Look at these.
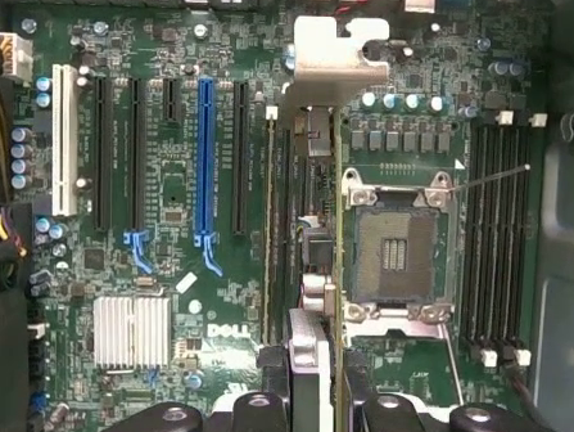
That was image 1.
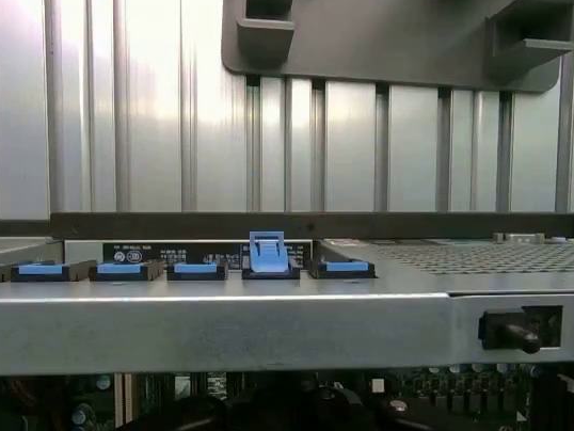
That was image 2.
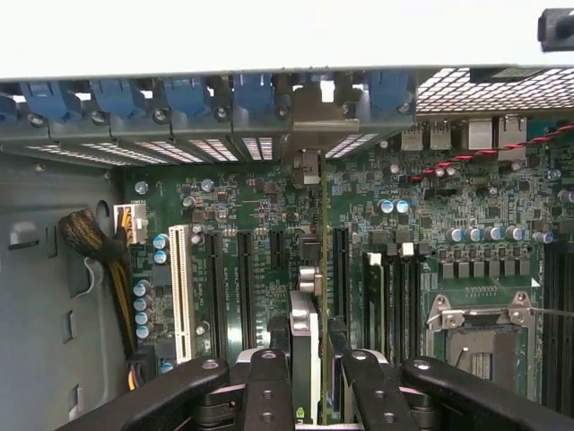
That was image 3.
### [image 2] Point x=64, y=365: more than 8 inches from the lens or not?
no

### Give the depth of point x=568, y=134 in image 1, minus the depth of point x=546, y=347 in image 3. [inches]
2.0

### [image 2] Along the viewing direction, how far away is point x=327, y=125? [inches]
10.3

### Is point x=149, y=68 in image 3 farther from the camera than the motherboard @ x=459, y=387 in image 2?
no

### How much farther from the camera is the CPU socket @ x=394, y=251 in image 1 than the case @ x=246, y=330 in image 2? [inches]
8.7

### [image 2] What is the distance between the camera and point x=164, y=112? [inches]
9.9

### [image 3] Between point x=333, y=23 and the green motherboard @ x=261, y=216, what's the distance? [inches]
6.3

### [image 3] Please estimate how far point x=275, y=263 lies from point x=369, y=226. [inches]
2.6

